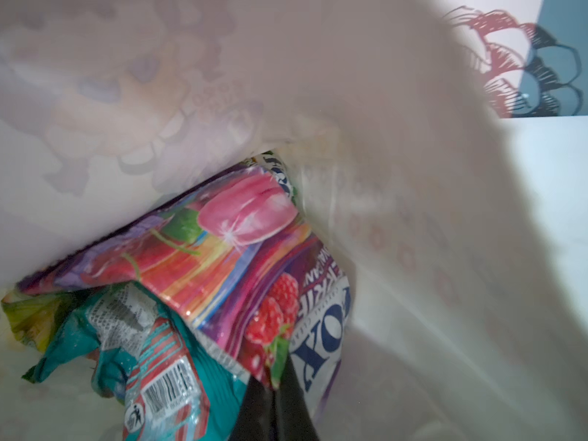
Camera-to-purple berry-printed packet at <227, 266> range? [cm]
It's roughly 8.5 cm from the lens.
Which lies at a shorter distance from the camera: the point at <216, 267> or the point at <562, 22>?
The point at <216, 267> sits closer.
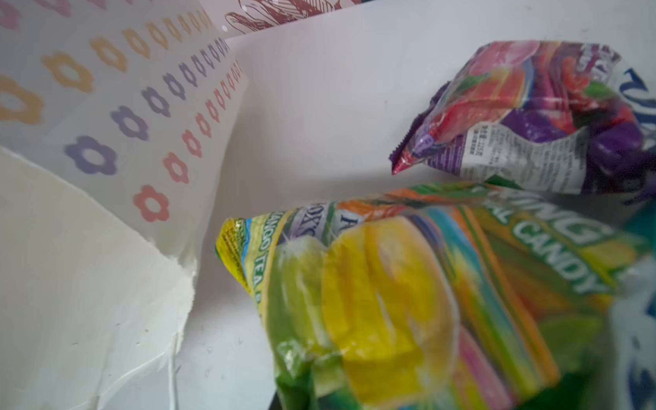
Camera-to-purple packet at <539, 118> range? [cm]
It's roughly 12.0 cm from the lens.
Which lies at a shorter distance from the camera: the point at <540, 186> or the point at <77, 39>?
The point at <77, 39> sits closer.
